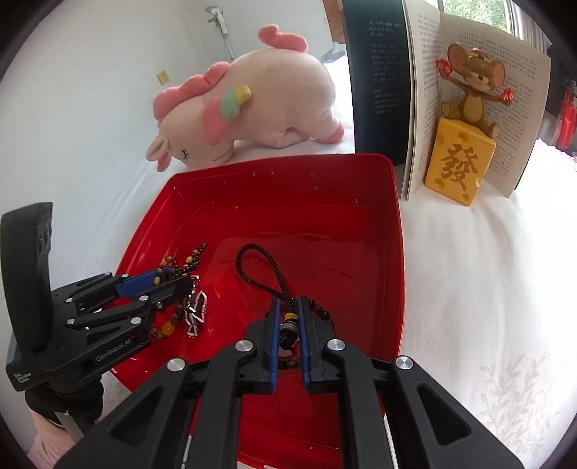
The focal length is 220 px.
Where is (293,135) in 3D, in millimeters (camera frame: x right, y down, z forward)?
(8, -162, 298)

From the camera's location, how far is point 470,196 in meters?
0.177

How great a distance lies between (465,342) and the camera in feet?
0.399

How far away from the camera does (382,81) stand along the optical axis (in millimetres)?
147

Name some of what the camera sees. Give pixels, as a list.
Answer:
- white bedsheet (487, 289)
- cord pendant (289, 330)

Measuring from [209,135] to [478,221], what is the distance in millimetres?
333

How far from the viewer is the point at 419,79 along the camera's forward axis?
0.109 metres

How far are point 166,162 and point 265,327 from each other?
1.151 ft

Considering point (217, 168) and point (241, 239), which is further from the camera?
point (241, 239)

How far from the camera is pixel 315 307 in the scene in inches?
6.78

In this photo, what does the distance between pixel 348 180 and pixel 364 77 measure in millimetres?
100

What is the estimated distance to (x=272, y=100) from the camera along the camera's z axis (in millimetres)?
232

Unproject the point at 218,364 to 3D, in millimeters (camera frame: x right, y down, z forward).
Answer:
(-24, 40, 65)

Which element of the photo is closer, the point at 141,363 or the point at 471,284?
the point at 471,284

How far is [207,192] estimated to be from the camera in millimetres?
253

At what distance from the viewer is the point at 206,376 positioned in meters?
0.065

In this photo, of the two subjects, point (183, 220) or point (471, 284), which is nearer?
point (471, 284)

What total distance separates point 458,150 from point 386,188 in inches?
3.87
